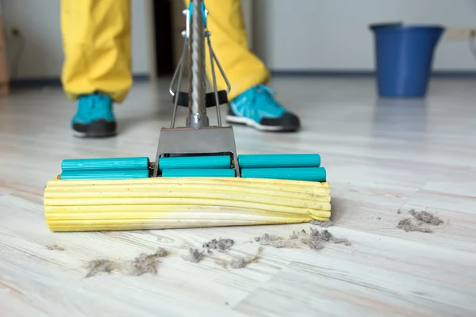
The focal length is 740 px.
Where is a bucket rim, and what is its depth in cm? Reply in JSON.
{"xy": [406, 26], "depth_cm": 254.4}
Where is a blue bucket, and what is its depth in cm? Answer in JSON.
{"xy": [404, 58], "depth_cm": 262.5}
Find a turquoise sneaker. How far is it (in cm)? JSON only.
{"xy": [261, 111], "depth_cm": 177.9}
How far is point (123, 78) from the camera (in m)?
1.821
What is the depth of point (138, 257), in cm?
103.4
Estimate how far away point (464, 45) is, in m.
3.674
